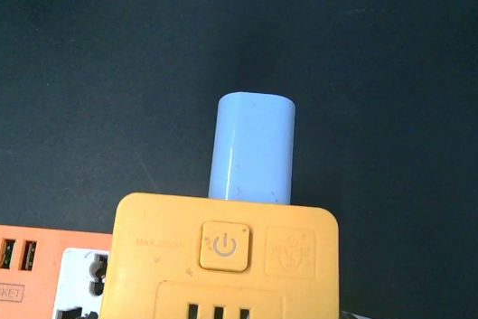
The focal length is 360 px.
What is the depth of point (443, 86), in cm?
20.5
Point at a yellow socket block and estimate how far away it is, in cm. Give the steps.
Pixel: (219, 315)
Endpoints: (101, 309), (338, 309)
Span in pixels = 338 - 101 = 237 px
Physical span ≈ 5.8 cm
Depth = focal length * physical span / span in pixels = 360 * 5.8 / 237 = 8.8 cm
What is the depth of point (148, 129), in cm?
19.9
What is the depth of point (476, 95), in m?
0.203
